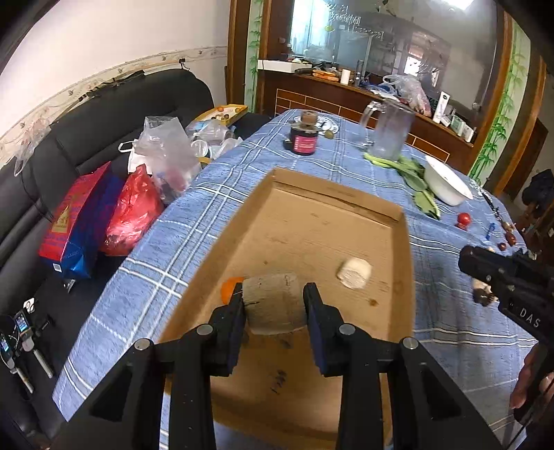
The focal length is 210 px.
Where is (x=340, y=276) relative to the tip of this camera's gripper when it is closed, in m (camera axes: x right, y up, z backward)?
(0.070, -0.012, -0.087)

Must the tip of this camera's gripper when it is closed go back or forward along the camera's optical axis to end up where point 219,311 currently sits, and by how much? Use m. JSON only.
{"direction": "back", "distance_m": 0.040}

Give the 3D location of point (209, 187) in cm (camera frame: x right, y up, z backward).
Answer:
(-9.7, 6.6, -29.5)

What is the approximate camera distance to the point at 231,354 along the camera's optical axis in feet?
0.225

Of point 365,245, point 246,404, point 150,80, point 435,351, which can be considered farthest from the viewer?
point 150,80

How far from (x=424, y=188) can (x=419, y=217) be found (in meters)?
0.119

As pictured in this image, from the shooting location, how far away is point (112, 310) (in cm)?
16.2

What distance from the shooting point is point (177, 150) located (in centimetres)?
60.6

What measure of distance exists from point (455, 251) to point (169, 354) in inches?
16.28

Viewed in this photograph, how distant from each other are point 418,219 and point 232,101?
1.386m

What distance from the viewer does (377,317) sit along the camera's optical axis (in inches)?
7.84

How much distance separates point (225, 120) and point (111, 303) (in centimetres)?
100.6

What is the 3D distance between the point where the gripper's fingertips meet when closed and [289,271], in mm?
100

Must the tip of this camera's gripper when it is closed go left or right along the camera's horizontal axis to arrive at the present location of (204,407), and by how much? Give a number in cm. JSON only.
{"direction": "left", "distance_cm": 1.9}

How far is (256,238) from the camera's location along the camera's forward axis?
0.839ft

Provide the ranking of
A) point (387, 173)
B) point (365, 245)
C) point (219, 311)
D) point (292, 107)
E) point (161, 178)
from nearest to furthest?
point (219, 311)
point (365, 245)
point (387, 173)
point (161, 178)
point (292, 107)

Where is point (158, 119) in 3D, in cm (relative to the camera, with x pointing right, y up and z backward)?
(-44.4, 43.1, -63.3)

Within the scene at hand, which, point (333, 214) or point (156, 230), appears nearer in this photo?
point (156, 230)

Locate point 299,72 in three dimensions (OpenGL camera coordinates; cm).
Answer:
(11.8, 80.0, -84.0)

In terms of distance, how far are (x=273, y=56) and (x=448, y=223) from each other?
119.8 centimetres

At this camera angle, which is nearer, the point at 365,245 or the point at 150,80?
the point at 365,245

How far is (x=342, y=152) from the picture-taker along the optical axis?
43.6 cm

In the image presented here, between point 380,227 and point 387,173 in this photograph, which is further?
point 387,173

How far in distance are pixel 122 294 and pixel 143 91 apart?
101.4 cm

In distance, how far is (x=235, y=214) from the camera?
0.231 metres

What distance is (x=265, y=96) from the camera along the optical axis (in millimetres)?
1078

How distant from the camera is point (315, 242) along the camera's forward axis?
0.259 meters
